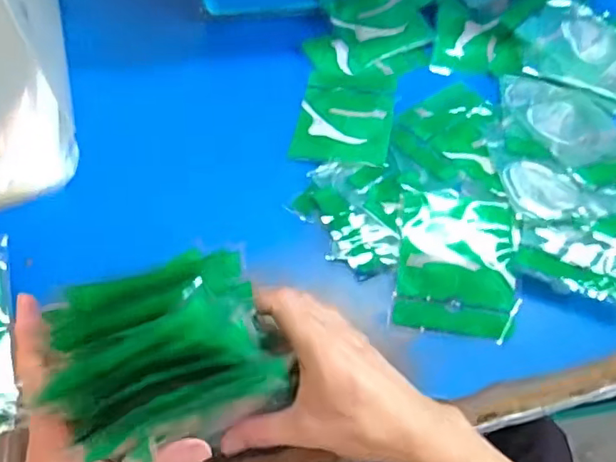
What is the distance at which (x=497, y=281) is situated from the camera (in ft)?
1.49

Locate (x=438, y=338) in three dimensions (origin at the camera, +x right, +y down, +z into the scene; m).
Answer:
(0.109, 0.089, 0.443)

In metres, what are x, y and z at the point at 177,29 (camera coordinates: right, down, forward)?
(-0.156, -0.240, 0.634)

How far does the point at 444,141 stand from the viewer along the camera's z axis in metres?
0.54

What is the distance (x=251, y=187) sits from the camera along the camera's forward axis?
528mm

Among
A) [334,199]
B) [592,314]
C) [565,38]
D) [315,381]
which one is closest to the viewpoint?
[315,381]

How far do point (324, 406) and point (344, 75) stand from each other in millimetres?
393

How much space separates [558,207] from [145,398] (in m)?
0.39

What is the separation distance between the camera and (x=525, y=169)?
0.52 meters

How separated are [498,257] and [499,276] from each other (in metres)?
0.02

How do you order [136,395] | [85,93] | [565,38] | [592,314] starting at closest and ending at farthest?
[136,395] → [592,314] → [85,93] → [565,38]

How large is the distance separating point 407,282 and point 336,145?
0.550ft

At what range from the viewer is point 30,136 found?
518mm

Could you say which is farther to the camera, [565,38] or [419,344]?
[565,38]

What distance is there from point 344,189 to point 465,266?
135mm

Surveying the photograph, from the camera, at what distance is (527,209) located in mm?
489

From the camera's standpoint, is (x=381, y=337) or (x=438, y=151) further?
(x=438, y=151)

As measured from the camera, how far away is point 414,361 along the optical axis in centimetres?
44.0

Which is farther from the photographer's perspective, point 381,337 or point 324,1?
point 324,1

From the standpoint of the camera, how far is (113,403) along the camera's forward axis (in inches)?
10.81

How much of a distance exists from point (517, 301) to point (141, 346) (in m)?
0.31

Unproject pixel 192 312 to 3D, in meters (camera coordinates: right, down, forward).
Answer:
(-0.061, 0.043, 0.281)

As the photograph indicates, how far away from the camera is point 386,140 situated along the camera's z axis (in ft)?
1.78
